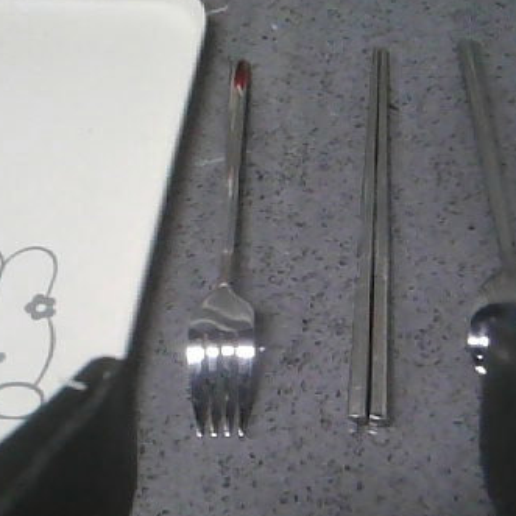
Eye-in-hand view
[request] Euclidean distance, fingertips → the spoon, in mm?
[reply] It measures 192 millimetres.
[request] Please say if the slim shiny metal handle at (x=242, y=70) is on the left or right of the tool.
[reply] Left, I think.
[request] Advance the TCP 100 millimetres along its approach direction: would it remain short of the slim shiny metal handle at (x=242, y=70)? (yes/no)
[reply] Yes
